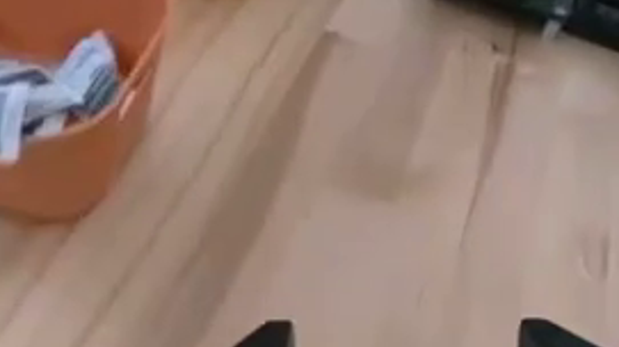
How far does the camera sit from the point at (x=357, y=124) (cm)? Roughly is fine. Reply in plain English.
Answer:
The distance from the camera to the point at (x=357, y=124) is 49 cm.
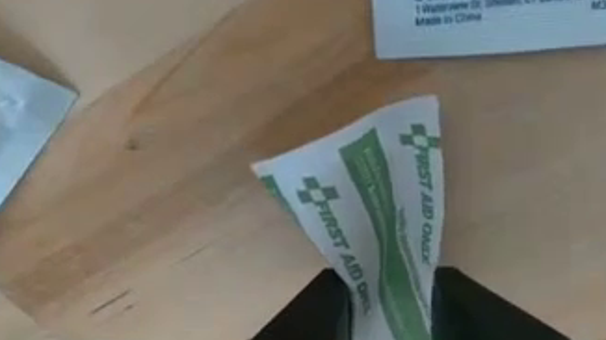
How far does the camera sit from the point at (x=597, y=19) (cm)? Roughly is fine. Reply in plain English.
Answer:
The distance from the camera to the point at (x=597, y=19) is 8 cm.
